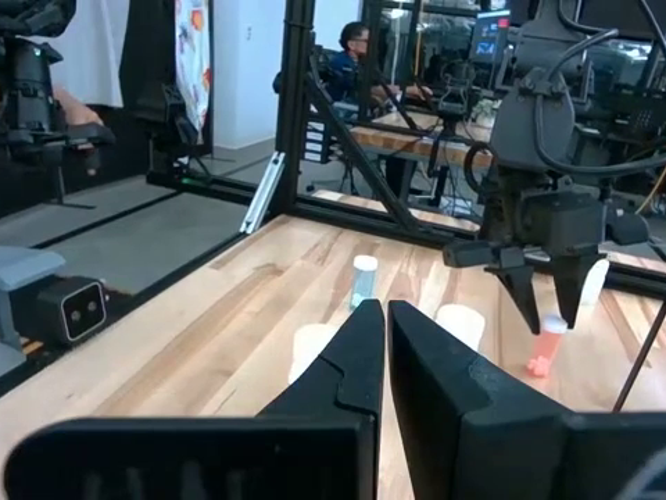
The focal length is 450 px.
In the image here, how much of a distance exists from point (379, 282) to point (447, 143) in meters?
1.270

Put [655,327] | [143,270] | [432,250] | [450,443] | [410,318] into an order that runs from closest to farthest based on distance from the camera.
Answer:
1. [450,443]
2. [410,318]
3. [655,327]
4. [432,250]
5. [143,270]

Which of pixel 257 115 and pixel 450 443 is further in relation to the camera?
pixel 257 115

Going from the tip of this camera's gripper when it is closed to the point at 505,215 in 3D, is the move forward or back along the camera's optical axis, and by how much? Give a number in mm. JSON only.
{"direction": "forward", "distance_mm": 306}

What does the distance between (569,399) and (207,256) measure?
18.17 inches

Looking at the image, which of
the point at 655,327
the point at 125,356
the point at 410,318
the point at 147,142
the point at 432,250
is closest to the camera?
the point at 410,318

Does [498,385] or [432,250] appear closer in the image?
[498,385]

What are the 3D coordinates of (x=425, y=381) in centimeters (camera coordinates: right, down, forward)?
(1.5, 2.1, 7.3)

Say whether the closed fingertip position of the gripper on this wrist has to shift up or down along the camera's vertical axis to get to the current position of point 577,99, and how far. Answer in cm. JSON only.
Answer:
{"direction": "up", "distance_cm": 14.5}

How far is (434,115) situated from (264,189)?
1.649 m

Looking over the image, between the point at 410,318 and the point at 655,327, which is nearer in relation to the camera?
the point at 410,318

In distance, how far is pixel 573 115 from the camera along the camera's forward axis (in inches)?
13.00

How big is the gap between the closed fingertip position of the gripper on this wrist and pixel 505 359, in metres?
0.411

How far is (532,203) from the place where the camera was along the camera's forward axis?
0.386 metres

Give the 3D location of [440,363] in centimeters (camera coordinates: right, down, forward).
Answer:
(1.7, 1.8, 7.2)

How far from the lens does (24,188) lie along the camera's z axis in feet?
9.644

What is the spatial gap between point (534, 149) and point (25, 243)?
9.526 feet

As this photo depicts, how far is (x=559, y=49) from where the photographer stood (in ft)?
1.274

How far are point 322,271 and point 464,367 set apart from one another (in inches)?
21.55

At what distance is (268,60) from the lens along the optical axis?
14.517ft

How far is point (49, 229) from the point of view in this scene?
9.078ft

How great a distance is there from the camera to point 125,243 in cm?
267.2

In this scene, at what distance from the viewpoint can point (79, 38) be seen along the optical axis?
303.0cm

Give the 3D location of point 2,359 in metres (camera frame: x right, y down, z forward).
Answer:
(-0.285, 0.094, 0.399)

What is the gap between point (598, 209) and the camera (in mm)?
350

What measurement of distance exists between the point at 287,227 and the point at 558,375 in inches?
18.07

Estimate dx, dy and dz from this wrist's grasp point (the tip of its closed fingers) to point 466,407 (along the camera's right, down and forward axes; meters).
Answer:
(0.003, 0.003, -0.049)
